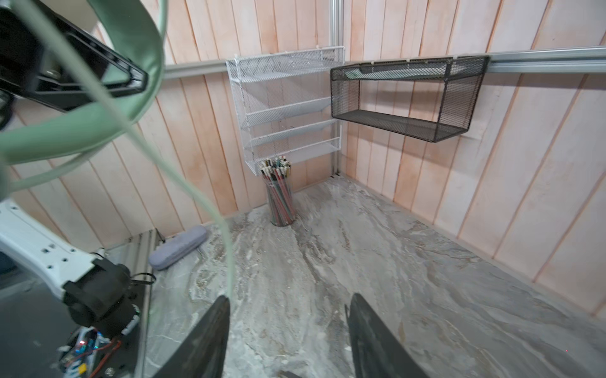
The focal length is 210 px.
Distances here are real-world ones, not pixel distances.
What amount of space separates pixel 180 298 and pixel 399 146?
0.708 m

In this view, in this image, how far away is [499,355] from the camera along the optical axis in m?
0.334

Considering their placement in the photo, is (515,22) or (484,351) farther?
(515,22)

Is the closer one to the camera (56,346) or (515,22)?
(515,22)

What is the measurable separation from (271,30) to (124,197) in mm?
658

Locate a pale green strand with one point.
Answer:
(231, 261)

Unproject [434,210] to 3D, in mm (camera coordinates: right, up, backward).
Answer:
(416, -70, -601)

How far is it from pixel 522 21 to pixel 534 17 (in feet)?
0.045

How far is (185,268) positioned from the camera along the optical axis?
1.835 ft

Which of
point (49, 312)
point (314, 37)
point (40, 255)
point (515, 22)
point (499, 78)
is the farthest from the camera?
point (314, 37)

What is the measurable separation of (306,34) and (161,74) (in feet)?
2.137

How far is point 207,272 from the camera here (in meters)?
0.540

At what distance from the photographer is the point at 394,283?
0.454 metres

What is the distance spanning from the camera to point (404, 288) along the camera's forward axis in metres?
0.442

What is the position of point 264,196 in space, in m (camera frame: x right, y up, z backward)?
(-0.096, -0.044, -0.863)

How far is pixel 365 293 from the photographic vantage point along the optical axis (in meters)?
0.443

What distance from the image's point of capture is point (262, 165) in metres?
0.605

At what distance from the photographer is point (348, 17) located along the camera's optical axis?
0.684 m
